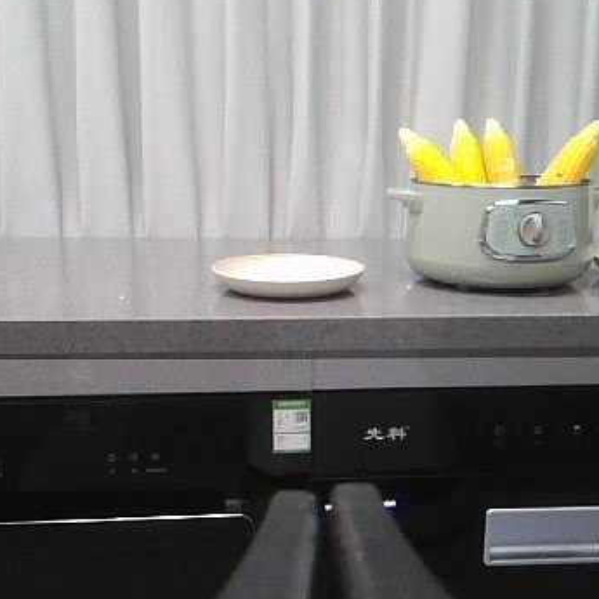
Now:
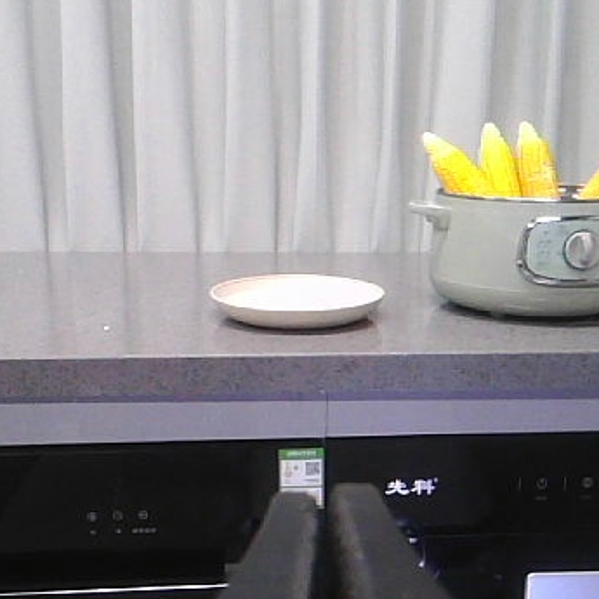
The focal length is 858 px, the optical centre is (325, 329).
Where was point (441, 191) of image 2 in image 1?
[415, 180]
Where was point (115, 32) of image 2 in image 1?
[124, 36]
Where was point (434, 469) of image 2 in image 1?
[406, 418]
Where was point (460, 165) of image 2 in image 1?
[432, 157]
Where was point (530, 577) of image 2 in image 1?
[489, 512]
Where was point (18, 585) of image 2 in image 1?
[47, 517]
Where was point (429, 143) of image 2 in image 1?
[405, 137]
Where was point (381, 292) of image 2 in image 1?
[361, 267]
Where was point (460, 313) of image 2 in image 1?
[432, 286]
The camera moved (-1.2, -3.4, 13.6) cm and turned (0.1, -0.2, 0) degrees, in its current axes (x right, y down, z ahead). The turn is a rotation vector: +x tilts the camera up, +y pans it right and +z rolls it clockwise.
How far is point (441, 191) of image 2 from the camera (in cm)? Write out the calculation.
In image 1: (415, 180)
Lens distortion: small
Corrected for the turn = (415, 180) rotated by (-0.1, 0.2, 0) degrees = (418, 181)
Disparity in x = 418 - 441 = -23 px
Pixels from centre = 418 - 325 = 93 px
Depth = (focal length · move right - pixels from centre · move ahead) / disparity = (858 · (-1.2) - 93 · 13.6) / (-23) = (-1029.6 - 1264.8) / (-23) = -2294.4 / (-23) = 99.8 cm
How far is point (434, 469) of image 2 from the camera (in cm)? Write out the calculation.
In image 1: (406, 418)
Lens distortion: small
Corrected for the turn = (406, 418) rotated by (-0.1, 0.2, 0) degrees = (409, 420)
Disparity in y = 420 - 469 = -49 px
Pixels from centre = 420 - 329 = 91 px
Depth = (focal length · move down - pixels from centre · move ahead) / disparity = (858 · (-3.4) - 91 · 13.6) / (-49) = (-2917.2 - 1237.6) / (-49) = -4154.8 / (-49) = 84.8 cm
